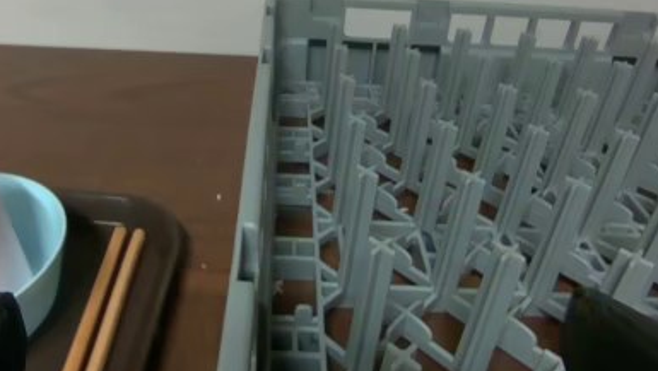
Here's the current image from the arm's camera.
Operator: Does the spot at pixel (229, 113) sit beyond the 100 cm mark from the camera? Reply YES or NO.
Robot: NO
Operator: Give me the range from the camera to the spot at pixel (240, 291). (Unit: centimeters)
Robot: 19.0
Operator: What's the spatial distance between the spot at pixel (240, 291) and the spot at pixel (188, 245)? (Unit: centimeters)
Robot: 17.2
